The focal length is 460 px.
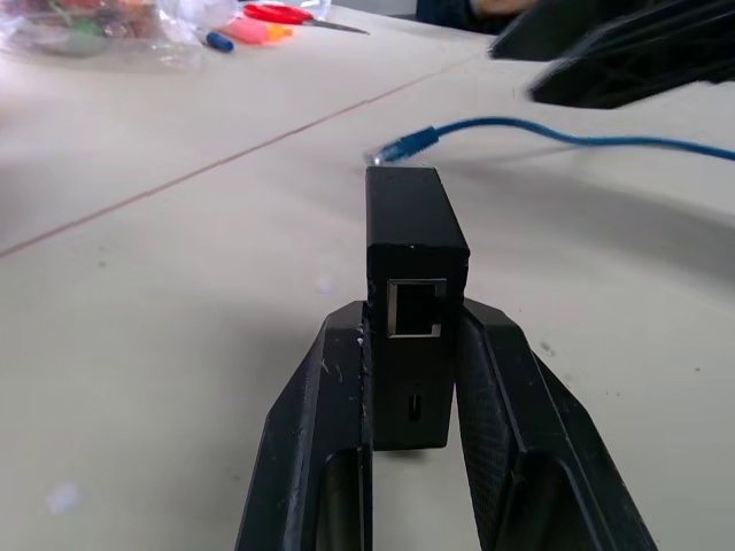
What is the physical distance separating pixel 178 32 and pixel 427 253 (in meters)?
0.401

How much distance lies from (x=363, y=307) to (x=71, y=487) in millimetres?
73

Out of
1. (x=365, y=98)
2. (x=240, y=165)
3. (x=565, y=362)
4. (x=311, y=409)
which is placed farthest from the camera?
(x=365, y=98)

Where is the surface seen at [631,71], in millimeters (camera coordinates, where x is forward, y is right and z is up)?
(136, 80, 63)

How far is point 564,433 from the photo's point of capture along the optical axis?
0.202ft

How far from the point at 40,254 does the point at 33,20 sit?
29.8cm

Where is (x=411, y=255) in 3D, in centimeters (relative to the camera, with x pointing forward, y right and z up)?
(8.3, 0.8, 0.4)

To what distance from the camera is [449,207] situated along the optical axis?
0.097 meters

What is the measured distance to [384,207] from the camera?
3.80 inches

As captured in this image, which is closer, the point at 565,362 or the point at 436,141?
the point at 565,362

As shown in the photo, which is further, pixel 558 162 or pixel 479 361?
pixel 558 162

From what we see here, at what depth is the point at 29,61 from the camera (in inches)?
13.03

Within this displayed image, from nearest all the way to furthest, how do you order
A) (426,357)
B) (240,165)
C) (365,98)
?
(426,357) < (240,165) < (365,98)

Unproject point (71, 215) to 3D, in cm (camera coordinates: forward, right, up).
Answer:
(17.6, -11.7, 2.5)

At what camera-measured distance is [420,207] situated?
0.318 ft

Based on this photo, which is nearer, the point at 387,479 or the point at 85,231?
the point at 387,479

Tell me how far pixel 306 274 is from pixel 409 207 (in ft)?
0.224

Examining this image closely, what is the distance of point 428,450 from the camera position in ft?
0.332

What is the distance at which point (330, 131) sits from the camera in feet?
0.877

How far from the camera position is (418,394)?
95mm

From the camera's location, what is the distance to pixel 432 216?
0.093m

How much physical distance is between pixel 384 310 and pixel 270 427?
32 mm
